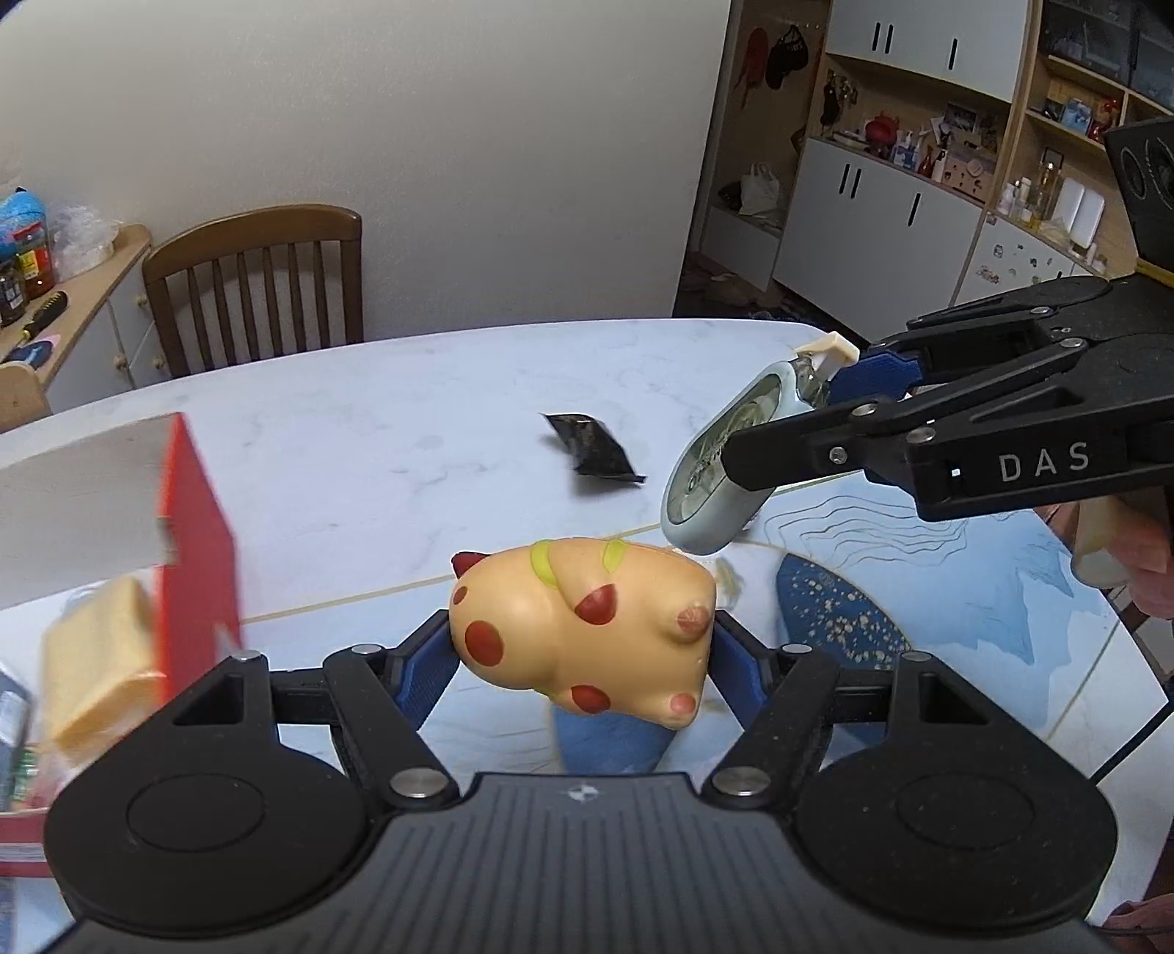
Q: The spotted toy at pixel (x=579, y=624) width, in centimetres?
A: roughly 4.5 centimetres
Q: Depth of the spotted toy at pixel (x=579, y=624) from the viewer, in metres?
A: roughly 0.125 metres
